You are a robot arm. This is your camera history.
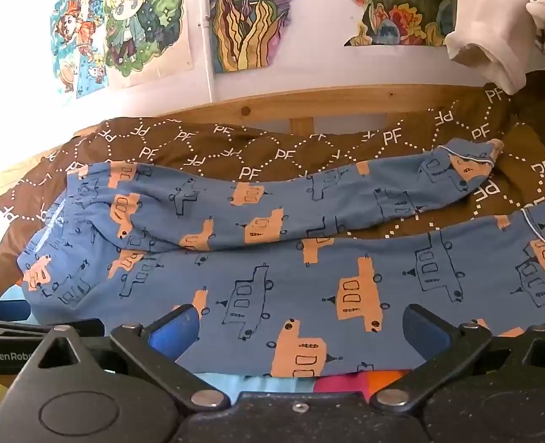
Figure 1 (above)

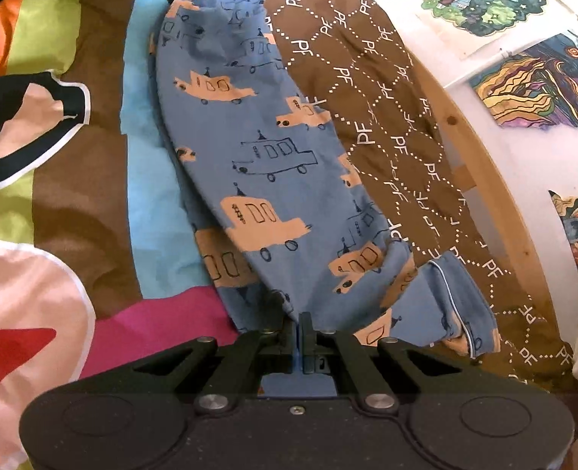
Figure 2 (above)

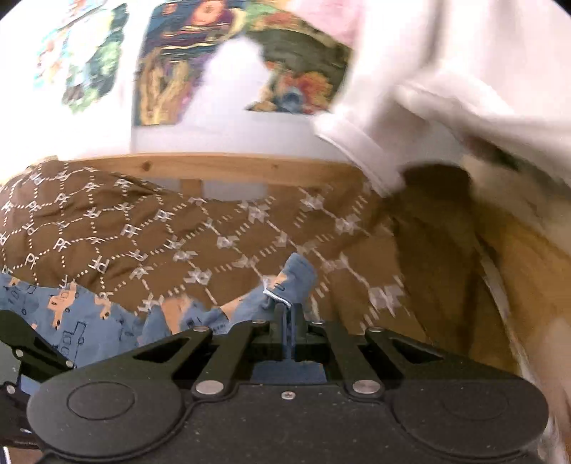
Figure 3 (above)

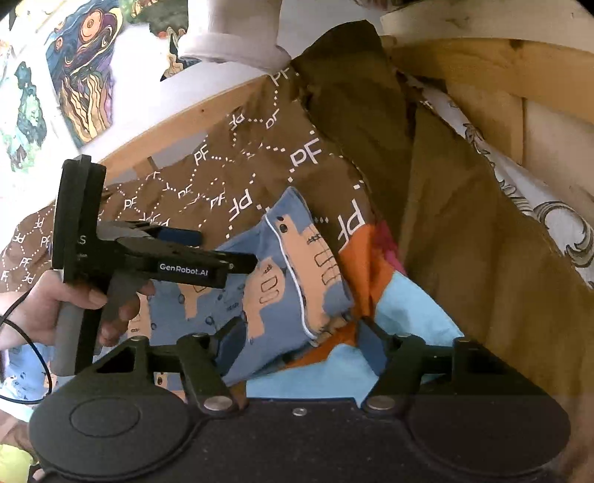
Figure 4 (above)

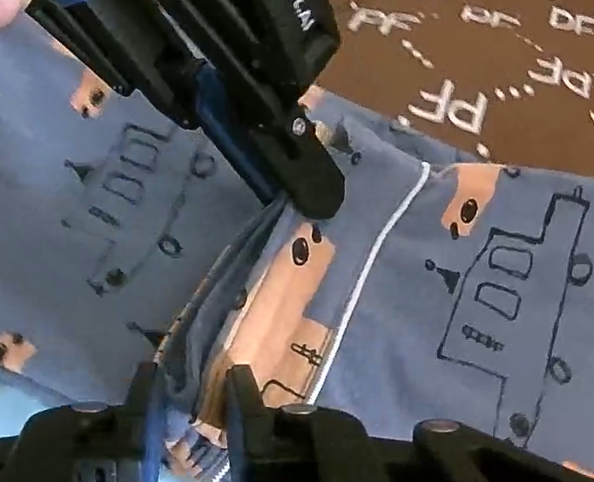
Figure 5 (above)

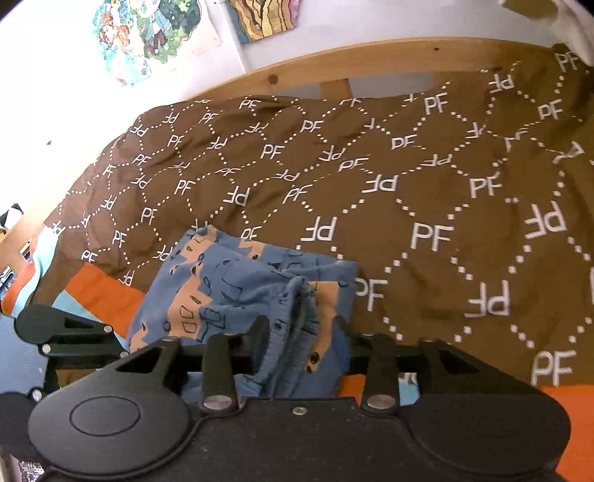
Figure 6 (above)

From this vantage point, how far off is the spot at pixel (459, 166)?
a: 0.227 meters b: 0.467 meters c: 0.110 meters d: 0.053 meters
a: 0.227 meters
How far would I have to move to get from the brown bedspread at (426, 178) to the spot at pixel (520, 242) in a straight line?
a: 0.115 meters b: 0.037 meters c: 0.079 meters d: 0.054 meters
a: 0.115 meters
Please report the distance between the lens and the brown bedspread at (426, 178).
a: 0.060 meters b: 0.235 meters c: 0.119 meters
b: 0.235 meters
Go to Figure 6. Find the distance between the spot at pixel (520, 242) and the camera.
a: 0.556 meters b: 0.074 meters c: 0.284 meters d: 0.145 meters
d: 0.145 meters
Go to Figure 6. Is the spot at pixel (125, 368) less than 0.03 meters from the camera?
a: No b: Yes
a: No
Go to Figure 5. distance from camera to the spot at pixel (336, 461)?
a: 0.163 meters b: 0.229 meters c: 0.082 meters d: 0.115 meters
c: 0.082 meters
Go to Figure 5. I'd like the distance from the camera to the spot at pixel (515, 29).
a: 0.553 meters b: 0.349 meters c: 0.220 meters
b: 0.349 meters
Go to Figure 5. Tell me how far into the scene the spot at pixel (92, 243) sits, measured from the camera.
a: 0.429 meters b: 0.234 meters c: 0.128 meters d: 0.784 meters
b: 0.234 meters
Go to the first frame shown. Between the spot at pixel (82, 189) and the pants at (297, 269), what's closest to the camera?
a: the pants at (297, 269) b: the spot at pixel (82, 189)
a: the pants at (297, 269)
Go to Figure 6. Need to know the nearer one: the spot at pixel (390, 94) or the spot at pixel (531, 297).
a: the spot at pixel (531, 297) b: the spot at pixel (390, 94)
a: the spot at pixel (531, 297)
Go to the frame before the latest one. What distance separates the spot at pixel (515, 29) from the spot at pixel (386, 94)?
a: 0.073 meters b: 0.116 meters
b: 0.116 meters
